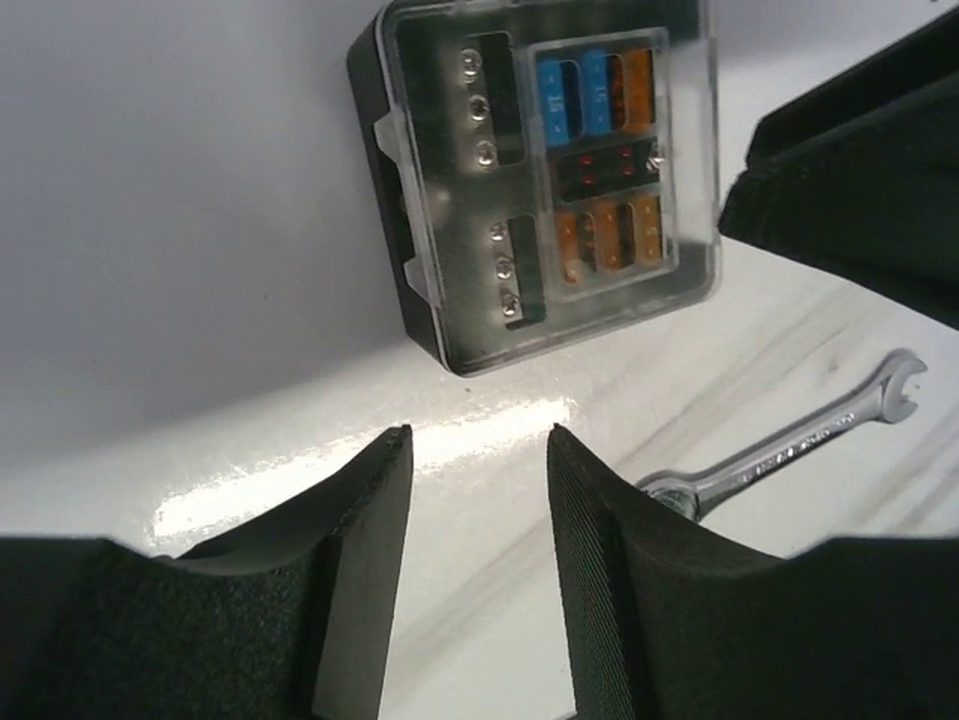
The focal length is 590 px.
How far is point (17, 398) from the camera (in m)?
0.14
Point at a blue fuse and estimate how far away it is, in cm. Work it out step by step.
Location: (597, 111)
Edges: (593, 50), (599, 133)
Apparent size = √((599 − 593)² + (133 − 50)²) = 83 px
Physical size ≈ 1.9 cm
Depth = focal length × physical size / apparent size = 590 × 1.9 / 83 = 13.5 cm
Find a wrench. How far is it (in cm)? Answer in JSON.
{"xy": [691, 494], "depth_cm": 23.7}
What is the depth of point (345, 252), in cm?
16.3
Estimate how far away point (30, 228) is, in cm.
13.4
